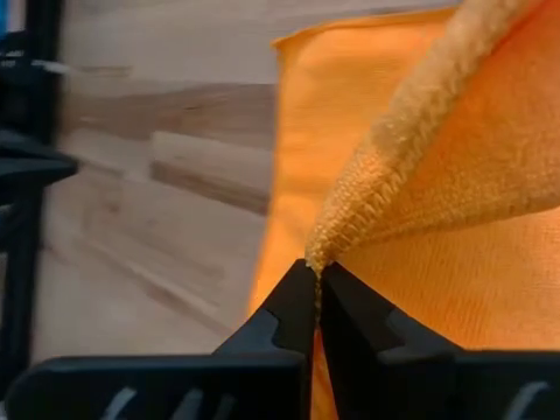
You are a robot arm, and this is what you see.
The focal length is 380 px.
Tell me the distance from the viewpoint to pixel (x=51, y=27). Roughly 0.456 m from the viewpoint.
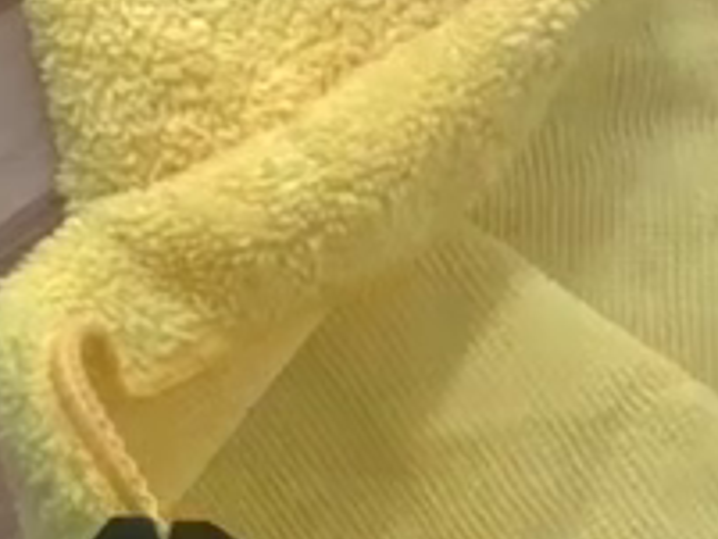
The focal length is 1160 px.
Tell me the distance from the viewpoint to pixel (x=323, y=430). Roughly 0.211 m from the viewpoint.
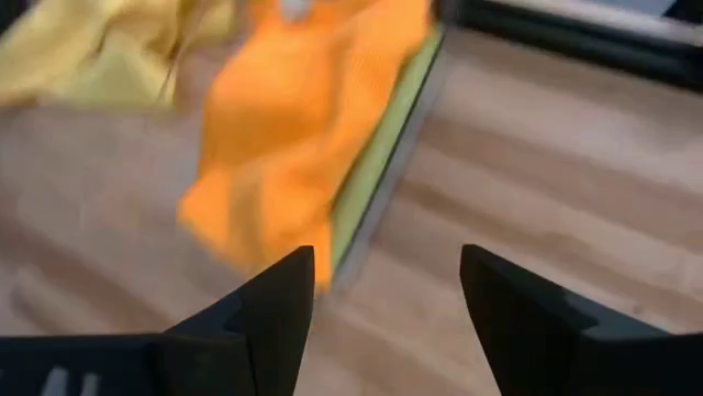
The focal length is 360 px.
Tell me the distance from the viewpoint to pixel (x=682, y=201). Roughly 0.228 m from the viewpoint.
